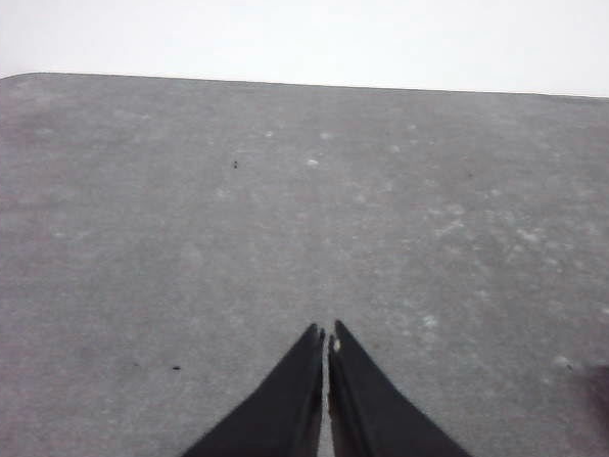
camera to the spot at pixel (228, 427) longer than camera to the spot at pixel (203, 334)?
Nope
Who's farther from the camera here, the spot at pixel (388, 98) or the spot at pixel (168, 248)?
I think the spot at pixel (388, 98).
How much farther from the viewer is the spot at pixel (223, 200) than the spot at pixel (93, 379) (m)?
Roughly 0.159 meters.
